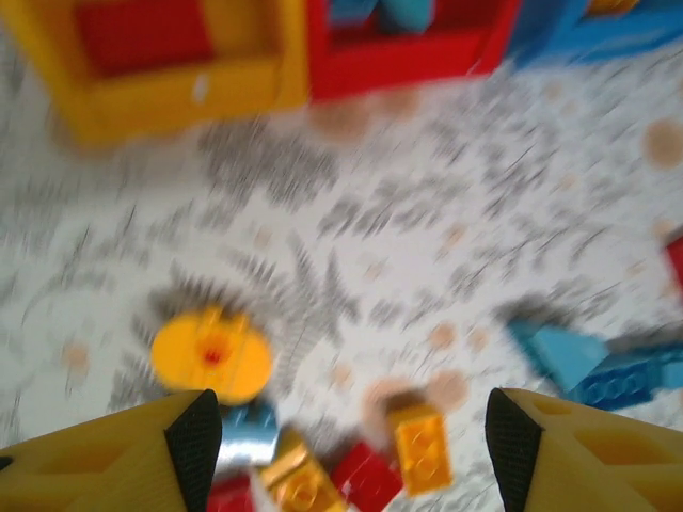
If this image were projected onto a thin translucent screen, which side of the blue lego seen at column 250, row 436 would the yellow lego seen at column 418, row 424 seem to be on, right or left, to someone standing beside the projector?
right
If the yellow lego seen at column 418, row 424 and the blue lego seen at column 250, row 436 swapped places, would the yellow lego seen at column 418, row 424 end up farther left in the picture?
yes
